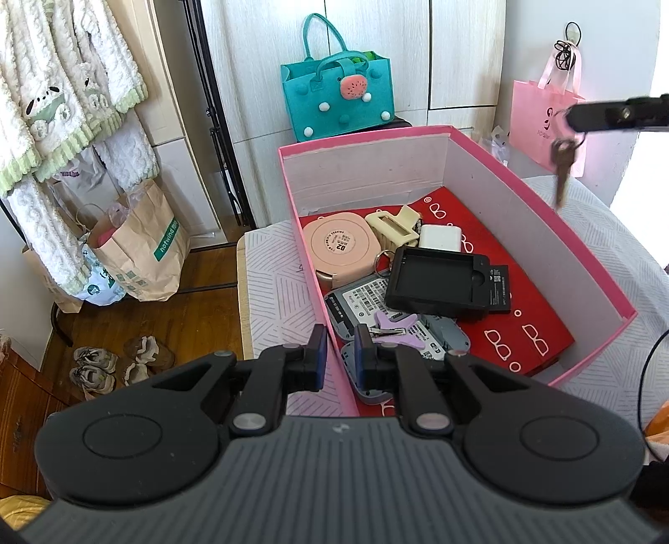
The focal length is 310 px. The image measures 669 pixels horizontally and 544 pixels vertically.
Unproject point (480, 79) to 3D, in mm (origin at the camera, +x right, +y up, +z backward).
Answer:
(558, 703, -986)

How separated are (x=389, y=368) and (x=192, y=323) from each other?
1167 millimetres

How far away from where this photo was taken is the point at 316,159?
1.067 feet

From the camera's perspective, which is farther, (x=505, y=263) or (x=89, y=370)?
(x=89, y=370)

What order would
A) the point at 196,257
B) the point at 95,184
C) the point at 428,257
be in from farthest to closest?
the point at 196,257
the point at 95,184
the point at 428,257

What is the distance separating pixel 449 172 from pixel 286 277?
0.762 feet

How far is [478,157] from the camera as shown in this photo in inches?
11.77

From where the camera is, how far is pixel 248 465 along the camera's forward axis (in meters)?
0.047

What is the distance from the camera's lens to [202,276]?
125.1 centimetres

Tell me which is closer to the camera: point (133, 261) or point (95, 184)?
point (133, 261)

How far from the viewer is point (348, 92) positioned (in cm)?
73.1

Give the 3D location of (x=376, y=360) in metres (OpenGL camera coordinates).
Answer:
(0.013, -0.034, -0.100)

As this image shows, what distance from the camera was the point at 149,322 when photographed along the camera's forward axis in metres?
1.093

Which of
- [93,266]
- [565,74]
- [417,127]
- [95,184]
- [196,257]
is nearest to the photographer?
[417,127]

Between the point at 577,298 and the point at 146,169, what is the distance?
118.1 centimetres

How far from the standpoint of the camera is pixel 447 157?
35.3 cm

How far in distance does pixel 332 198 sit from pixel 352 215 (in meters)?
0.046

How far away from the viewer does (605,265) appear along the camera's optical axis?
0.301 m

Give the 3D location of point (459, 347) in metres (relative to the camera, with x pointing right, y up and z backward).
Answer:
(0.095, -0.069, -0.224)

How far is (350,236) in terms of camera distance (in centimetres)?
31.2

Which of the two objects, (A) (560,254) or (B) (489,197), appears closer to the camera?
(A) (560,254)

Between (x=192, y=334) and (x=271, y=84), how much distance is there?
35.95 inches

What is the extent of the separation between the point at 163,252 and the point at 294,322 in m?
0.849
